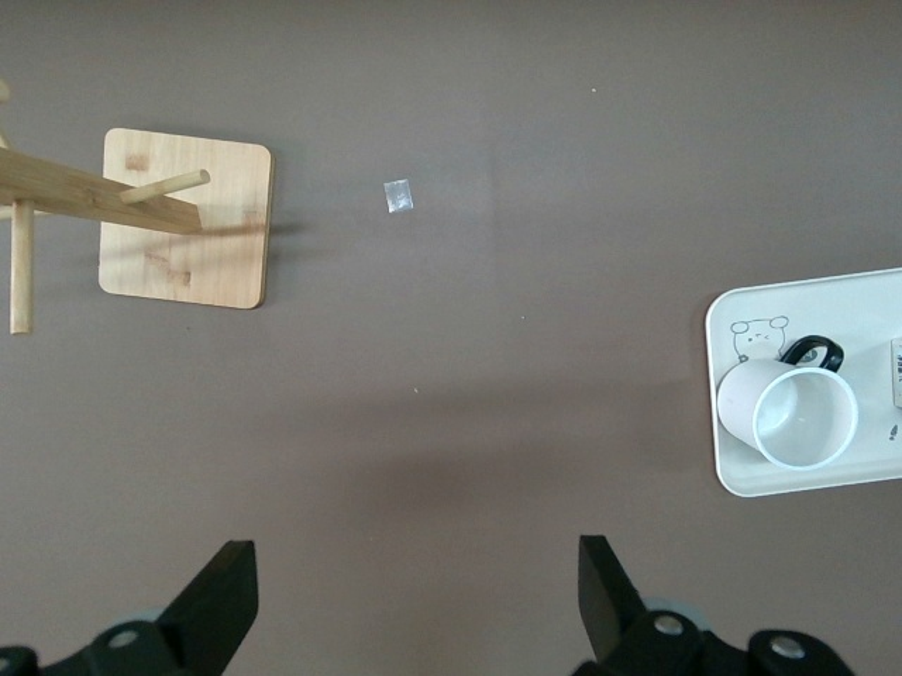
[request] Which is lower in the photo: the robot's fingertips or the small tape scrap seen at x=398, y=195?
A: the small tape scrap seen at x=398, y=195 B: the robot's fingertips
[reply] B
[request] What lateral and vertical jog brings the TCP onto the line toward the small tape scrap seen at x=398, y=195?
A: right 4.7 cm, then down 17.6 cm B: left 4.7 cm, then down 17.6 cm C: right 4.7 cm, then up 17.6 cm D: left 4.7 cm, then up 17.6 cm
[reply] D
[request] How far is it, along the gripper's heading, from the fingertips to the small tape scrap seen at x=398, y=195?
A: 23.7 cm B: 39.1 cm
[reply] B
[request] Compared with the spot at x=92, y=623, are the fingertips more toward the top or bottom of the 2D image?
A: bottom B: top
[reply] B
